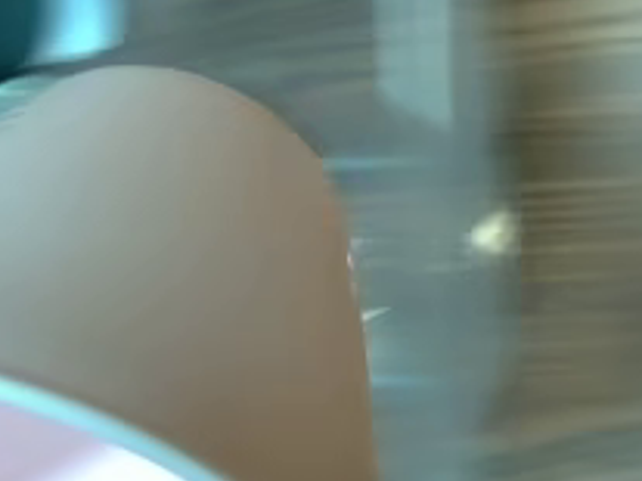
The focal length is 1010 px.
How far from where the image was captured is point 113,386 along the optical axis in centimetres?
7.1

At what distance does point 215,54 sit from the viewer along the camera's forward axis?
0.357 meters

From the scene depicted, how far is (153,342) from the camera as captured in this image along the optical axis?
77mm

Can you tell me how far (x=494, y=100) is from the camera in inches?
12.61

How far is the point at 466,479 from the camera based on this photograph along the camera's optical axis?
13.35 inches

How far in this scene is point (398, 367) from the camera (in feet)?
1.127

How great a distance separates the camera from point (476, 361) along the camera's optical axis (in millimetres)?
333

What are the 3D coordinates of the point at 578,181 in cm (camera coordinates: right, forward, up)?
(8.1, 31.3, 1.9)

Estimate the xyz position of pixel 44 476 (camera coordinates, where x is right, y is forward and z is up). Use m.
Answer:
(-0.036, 0.134, -0.031)

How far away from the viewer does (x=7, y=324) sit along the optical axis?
73mm

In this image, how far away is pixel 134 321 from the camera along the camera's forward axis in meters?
0.079
